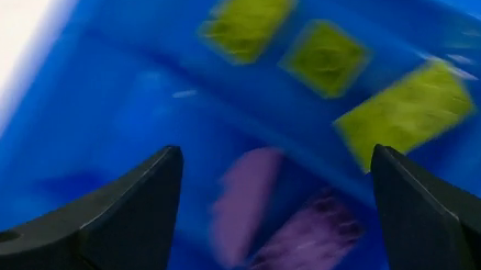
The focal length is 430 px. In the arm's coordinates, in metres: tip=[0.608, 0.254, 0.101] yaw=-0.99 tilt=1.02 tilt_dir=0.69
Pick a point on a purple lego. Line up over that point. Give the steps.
Purple lego: at (322, 232)
Going straight down, the gripper lands at: (310, 159)
Gap right in the picture ≈ 0.006 m
Gap up in the picture ≈ -0.038 m
Picture right, in the arm's axes = (cos(yaw), sin(yaw)) = (cos(-0.99), sin(-0.99)) = (0.549, -0.836)
Picture up, in the arm's axes = (-sin(yaw), cos(yaw)) = (0.836, 0.549)
Move = gap right × picture right + gap up × picture up = 0.006 × (0.549, -0.836) + (-0.038) × (0.836, 0.549) = (-0.028, -0.026) m
Target = tip + move = (0.608, 0.254) + (-0.028, -0.026) = (0.580, 0.228) m
Length of the move = √((-0.028)² + (-0.026)²) = 0.038 m
Lined up before the move (within 0.02 m)? 0.038 ≥ 0.02, so no
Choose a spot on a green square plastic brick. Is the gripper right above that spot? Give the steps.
Green square plastic brick: at (324, 58)
Going straight down, the gripper lands at: (310, 159)
Gap right in the picture ≈ 0.010 m
Gap up in the picture ≈ 0.055 m
Picture right, in the arm's axes = (cos(yaw), sin(yaw)) = (cos(-0.99), sin(-0.99)) = (0.549, -0.836)
Picture up, in the arm's axes = (-sin(yaw), cos(yaw)) = (0.836, 0.549)
Move = gap right × picture right + gap up × picture up = 0.010 × (0.549, -0.836) + 0.055 × (0.836, 0.549) = (0.051, 0.022) m
Target = tip + move = (0.608, 0.254) + (0.051, 0.022) = (0.659, 0.276) m
Length of the move = √(0.051² + 0.022²) = 0.056 m
Lined up (within 0.02 m)? 0.056 ≥ 0.02, so no
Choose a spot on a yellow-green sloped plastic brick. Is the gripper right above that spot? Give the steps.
Yellow-green sloped plastic brick: at (426, 102)
Going straight down, the gripper lands at: (310, 159)
Gap right in the picture ≈ 0.062 m
Gap up in the picture ≈ 0.027 m
Picture right, in the arm's axes = (cos(yaw), sin(yaw)) = (cos(-0.99), sin(-0.99)) = (0.549, -0.836)
Picture up, in the arm's axes = (-sin(yaw), cos(yaw)) = (0.836, 0.549)
Move = gap right × picture right + gap up × picture up = 0.062 × (0.549, -0.836) + 0.027 × (0.836, 0.549) = (0.057, -0.037) m
Target = tip + move = (0.608, 0.254) + (0.057, -0.037) = (0.665, 0.217) m
Length of the move = √(0.057² + (-0.037)²) = 0.068 m
Lined up (within 0.02 m)? 0.068 ≥ 0.02, so no
